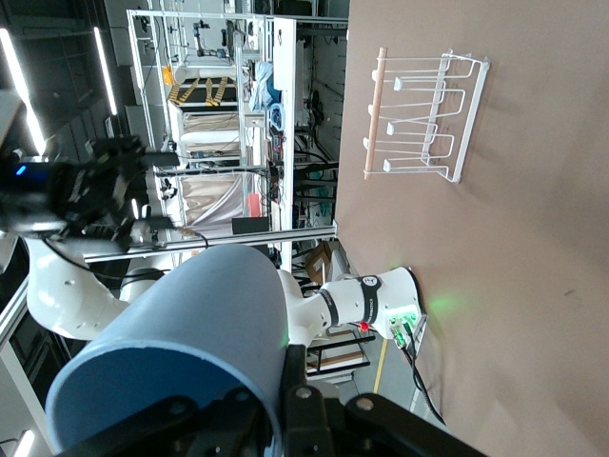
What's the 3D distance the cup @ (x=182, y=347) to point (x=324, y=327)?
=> Somewhere around 739 millimetres.
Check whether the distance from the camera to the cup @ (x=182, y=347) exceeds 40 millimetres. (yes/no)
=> Yes.
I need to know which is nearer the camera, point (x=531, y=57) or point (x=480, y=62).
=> Point (x=531, y=57) is the nearer one.
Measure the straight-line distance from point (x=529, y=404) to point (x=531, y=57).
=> approx 553 millimetres
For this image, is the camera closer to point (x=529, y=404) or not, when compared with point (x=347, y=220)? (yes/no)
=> Yes.
